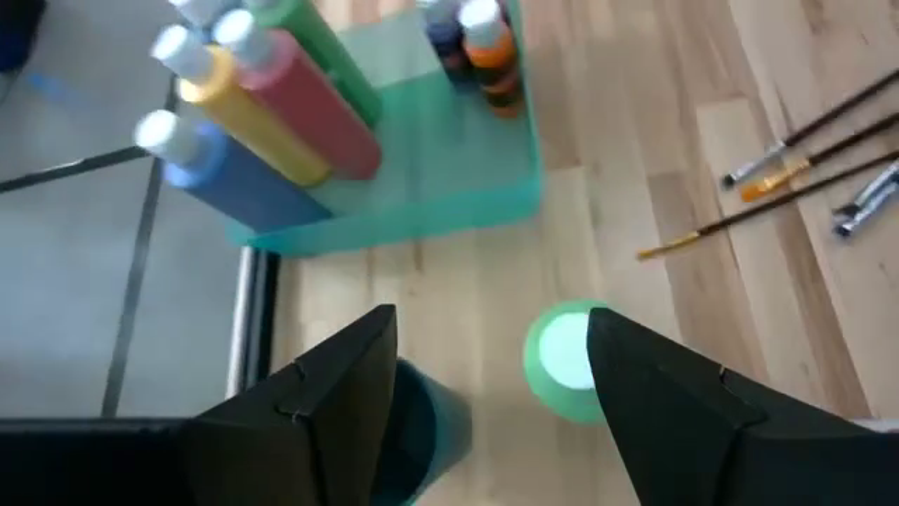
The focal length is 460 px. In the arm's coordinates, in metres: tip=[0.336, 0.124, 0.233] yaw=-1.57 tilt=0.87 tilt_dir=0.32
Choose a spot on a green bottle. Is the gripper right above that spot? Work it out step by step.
Green bottle: pixel (316, 40)
Where the gripper would land: (554, 393)
Gap right in the picture ≈ -0.152 m
Gap up in the picture ≈ 0.271 m
Picture right, in the arm's axes = (cos(yaw), sin(yaw)) = (cos(-1.57), sin(-1.57)) = (0.001, -1.000)
Picture up, in the arm's axes = (-sin(yaw), cos(yaw)) = (1.000, 0.001)
Move = gap right * picture right + gap up * picture up = -0.152 * (0.001, -1.000) + 0.271 * (1.000, 0.001) = (0.271, 0.152) m
Goal = tip + move = (0.336, 0.124) + (0.271, 0.152) = (0.607, 0.276) m
Length of the move = sqrt(0.271^2 + 0.152^2) = 0.311 m
Lined up (within 0.02 m)? 0.311 >= 0.02, so no
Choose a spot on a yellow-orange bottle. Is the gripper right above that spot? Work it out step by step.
Yellow-orange bottle: pixel (201, 63)
Where the gripper would land: (554, 393)
Gap right in the picture ≈ -0.204 m
Gap up in the picture ≈ 0.220 m
Picture right, in the arm's axes = (cos(yaw), sin(yaw)) = (cos(-1.57), sin(-1.57)) = (0.001, -1.000)
Picture up, in the arm's axes = (-sin(yaw), cos(yaw)) = (1.000, 0.001)
Move = gap right * picture right + gap up * picture up = -0.204 * (0.001, -1.000) + 0.220 * (1.000, 0.001) = (0.220, 0.204) m
Goal = tip + move = (0.336, 0.124) + (0.220, 0.204) = (0.556, 0.328) m
Length of the move = sqrt(0.220^2 + 0.204^2) = 0.300 m
Lined up (within 0.02 m)? 0.300 >= 0.02, so no
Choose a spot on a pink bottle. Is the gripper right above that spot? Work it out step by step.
Pink bottle: pixel (283, 76)
Where the gripper would land: (554, 393)
Gap right in the picture ≈ -0.151 m
Gap up in the picture ≈ 0.207 m
Picture right, in the arm's axes = (cos(yaw), sin(yaw)) = (cos(-1.57), sin(-1.57)) = (0.001, -1.000)
Picture up, in the arm's axes = (-sin(yaw), cos(yaw)) = (1.000, 0.001)
Move = gap right * picture right + gap up * picture up = -0.151 * (0.001, -1.000) + 0.207 * (1.000, 0.001) = (0.207, 0.151) m
Goal = tip + move = (0.336, 0.124) + (0.207, 0.151) = (0.543, 0.275) m
Length of the move = sqrt(0.207^2 + 0.151^2) = 0.256 m
Lined up (within 0.02 m)? 0.256 >= 0.02, so no
